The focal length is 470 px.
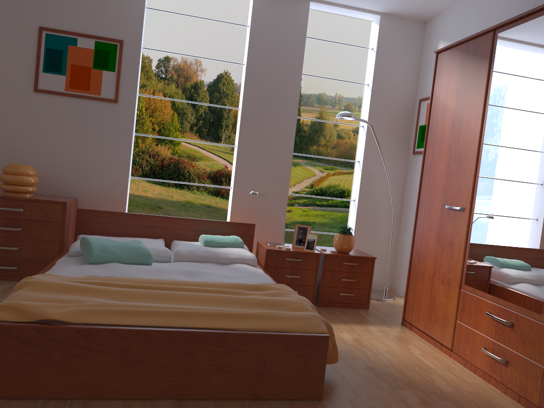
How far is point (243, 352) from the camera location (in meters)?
2.01

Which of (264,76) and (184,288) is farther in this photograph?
(264,76)

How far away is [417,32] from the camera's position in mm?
4451

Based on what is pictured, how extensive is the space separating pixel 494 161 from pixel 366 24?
4.11m

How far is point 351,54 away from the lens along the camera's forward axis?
244 inches

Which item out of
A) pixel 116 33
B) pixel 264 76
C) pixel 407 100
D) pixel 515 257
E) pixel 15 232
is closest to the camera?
pixel 515 257

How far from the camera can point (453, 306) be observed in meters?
2.88

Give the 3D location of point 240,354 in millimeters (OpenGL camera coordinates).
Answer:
(-135, -643, -2012)

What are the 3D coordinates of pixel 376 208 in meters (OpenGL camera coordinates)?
(1.00, -0.04, -4.50)

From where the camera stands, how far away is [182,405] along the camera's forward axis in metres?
1.93

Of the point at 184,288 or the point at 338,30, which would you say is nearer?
the point at 184,288

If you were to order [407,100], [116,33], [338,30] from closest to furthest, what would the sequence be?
[116,33] → [407,100] → [338,30]

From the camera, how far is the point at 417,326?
326 cm

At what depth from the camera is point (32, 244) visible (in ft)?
11.4

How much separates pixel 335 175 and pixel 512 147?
150 inches

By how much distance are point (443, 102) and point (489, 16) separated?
3.03 feet

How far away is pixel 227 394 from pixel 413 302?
179cm

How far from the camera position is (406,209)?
4.47 m

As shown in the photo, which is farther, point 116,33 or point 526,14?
point 116,33

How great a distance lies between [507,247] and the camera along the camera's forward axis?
2.48m

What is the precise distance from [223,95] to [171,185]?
4.44 feet

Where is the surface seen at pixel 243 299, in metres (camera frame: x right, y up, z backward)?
(-0.14, -0.48, -2.38)

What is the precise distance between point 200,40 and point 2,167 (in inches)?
125
